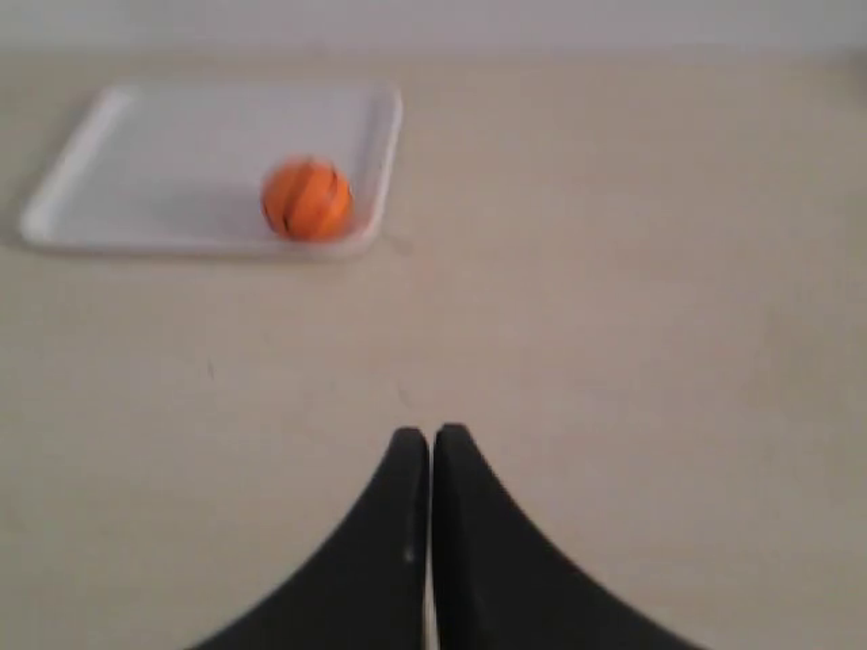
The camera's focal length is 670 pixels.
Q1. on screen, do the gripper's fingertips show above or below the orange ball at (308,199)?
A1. below

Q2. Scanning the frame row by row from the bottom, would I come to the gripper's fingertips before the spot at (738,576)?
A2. nope

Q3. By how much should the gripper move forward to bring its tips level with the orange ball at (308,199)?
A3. ~33 centimeters

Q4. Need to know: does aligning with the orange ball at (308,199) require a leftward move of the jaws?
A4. yep

